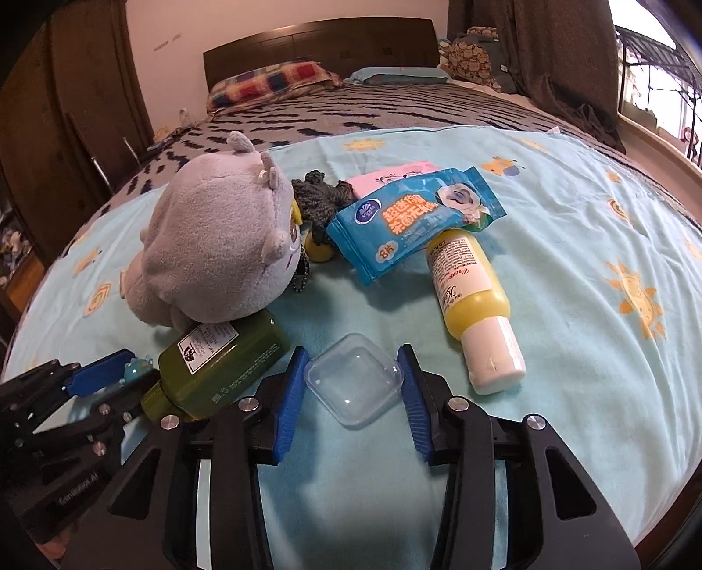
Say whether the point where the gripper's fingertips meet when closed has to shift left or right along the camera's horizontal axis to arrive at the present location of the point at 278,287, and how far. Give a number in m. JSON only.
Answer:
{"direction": "left", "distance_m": 0.030}

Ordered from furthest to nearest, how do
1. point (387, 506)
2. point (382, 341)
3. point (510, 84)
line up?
point (510, 84), point (382, 341), point (387, 506)

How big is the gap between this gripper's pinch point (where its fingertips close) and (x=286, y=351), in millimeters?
33

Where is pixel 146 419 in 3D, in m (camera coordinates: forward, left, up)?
(0.104, 0.113, -0.072)

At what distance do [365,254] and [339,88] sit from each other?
1320mm

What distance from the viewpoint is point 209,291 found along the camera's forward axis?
0.088 metres

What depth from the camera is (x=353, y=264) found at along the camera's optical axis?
0.442ft

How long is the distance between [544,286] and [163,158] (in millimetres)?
1008

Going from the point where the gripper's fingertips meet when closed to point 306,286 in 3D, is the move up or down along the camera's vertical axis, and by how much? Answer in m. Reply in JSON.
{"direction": "up", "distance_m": 0.038}

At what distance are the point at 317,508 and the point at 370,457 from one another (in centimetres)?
2.9

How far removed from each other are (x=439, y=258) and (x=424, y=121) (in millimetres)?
421

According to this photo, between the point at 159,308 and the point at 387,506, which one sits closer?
the point at 387,506

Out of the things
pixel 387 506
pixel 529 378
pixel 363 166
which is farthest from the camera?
pixel 363 166

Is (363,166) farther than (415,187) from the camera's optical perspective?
Yes

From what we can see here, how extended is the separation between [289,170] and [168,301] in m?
0.249

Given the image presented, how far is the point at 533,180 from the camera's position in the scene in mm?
220

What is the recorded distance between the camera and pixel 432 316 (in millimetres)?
128

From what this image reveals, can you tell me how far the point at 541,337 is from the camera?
0.103 meters

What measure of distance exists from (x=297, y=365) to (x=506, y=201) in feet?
0.665

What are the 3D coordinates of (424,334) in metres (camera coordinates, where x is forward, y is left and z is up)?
(0.122, -0.035, -0.021)

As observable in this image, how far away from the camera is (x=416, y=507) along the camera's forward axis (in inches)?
2.73

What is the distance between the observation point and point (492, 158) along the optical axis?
0.880 feet

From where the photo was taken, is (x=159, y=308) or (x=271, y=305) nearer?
(x=159, y=308)

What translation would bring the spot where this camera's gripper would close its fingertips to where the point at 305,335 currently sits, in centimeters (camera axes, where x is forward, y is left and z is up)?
(0.5, 2.4, 1.3)

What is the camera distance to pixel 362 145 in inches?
12.70

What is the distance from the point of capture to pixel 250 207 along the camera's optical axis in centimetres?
8.6

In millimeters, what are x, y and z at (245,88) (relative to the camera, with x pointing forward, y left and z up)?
(976, 513, 974)
